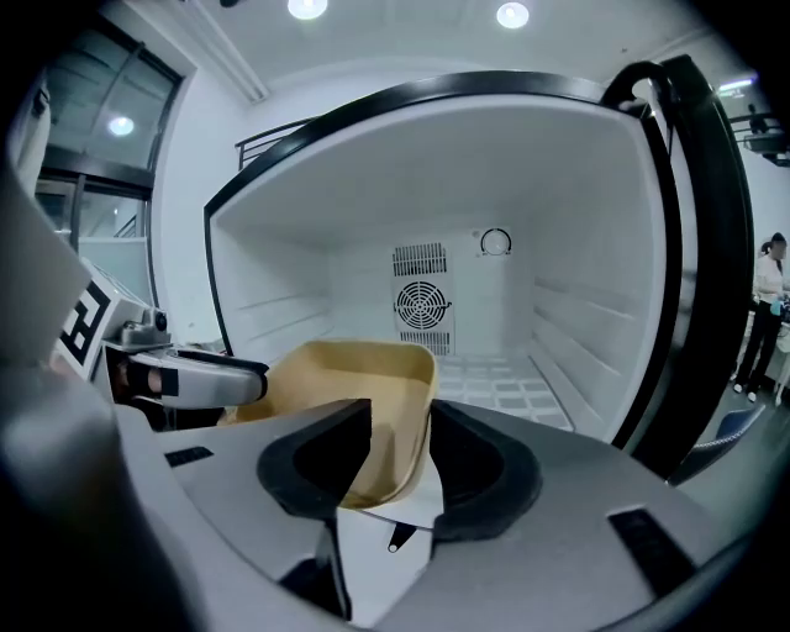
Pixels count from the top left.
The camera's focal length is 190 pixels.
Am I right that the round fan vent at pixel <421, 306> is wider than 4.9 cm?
yes
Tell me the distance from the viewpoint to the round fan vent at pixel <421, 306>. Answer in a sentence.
From the viewpoint of this photo, the round fan vent at pixel <421, 306> is 0.300 m away.
